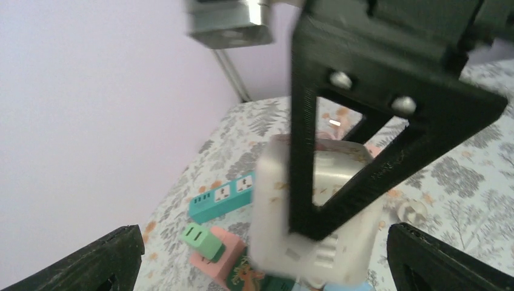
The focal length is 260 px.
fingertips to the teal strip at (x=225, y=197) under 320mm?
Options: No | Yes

No

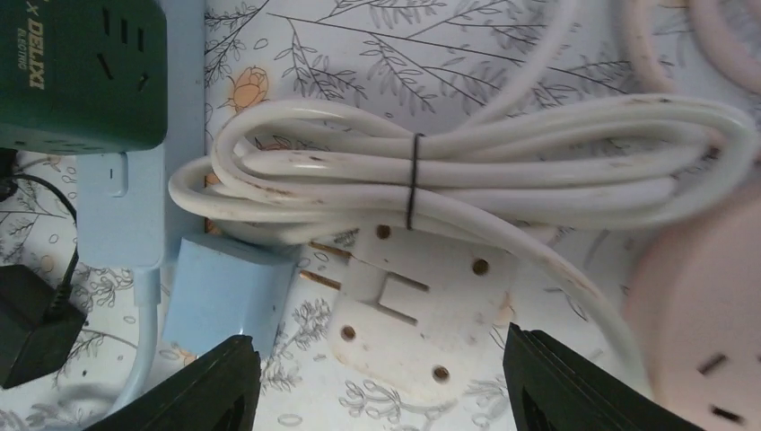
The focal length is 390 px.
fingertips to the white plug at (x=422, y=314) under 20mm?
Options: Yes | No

No

